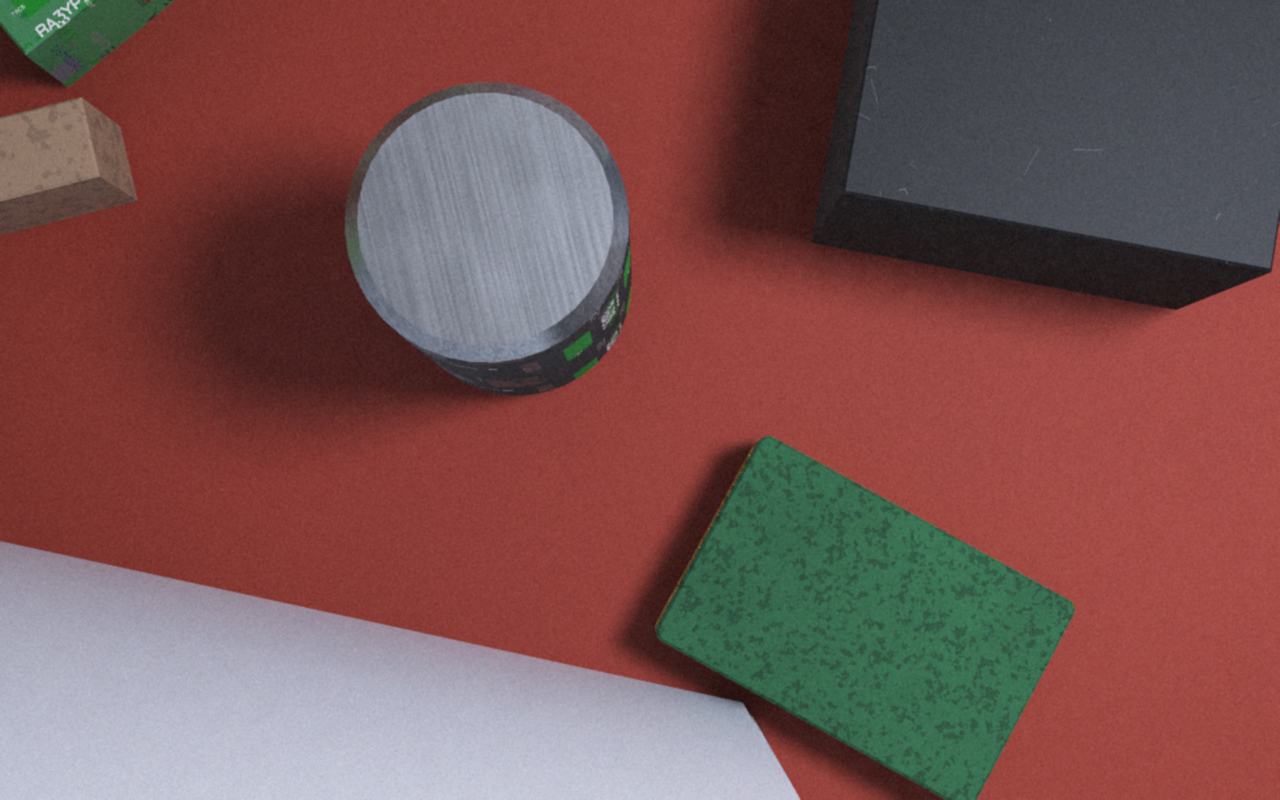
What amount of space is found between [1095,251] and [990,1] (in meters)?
0.077

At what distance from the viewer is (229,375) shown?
49.9 cm

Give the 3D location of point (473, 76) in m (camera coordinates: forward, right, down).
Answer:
(0.507, -0.056, -0.108)

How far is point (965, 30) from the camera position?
1.407 ft

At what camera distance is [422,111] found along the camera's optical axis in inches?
15.50

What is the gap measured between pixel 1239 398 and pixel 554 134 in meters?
0.252

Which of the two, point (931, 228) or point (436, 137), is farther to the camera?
point (931, 228)

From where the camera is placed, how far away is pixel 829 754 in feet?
1.603

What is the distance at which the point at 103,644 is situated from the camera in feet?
1.067

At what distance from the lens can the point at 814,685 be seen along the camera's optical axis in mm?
466

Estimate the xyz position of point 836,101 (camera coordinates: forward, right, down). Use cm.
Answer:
(50.6, 6.5, -9.9)

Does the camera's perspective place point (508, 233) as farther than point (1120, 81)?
No

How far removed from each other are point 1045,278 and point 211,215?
273 millimetres

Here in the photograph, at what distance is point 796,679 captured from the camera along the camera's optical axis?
46.7cm

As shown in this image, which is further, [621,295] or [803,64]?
[803,64]

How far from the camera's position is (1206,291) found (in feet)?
1.521

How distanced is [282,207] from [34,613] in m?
0.192
